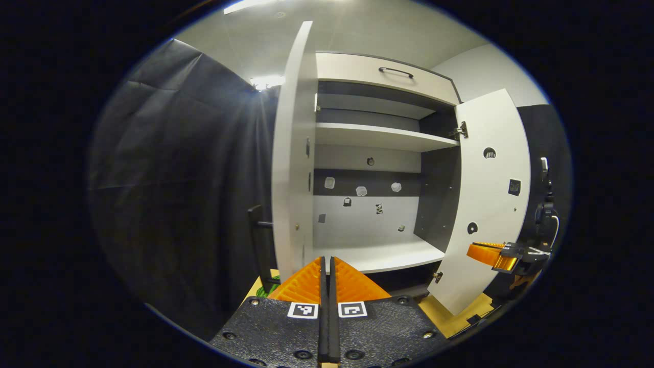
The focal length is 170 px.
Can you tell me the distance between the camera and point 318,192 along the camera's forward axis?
0.581m

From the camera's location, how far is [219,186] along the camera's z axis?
0.621 m

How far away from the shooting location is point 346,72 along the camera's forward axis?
30.2 centimetres

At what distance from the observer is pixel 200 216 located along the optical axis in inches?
20.64

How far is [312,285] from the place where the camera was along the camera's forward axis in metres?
0.092

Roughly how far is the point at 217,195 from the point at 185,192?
0.544 feet

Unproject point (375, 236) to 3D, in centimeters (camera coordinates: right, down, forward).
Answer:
(19.8, 22.9, 60.8)

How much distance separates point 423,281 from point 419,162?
533mm

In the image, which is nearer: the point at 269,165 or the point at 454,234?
the point at 454,234

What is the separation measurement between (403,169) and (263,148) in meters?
0.652

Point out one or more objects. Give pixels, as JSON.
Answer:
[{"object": "small dark square sticker", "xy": [514, 187]}]

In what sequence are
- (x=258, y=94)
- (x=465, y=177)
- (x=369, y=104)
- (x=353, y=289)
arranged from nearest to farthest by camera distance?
(x=353, y=289) → (x=465, y=177) → (x=369, y=104) → (x=258, y=94)

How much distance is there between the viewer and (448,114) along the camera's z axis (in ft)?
1.190

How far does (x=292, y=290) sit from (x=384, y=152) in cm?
58.9

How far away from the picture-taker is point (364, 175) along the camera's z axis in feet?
1.912

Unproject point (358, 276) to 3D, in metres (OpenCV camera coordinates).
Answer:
(0.024, 0.076, 0.104)

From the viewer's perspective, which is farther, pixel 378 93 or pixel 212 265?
pixel 212 265

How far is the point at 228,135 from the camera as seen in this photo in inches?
24.92
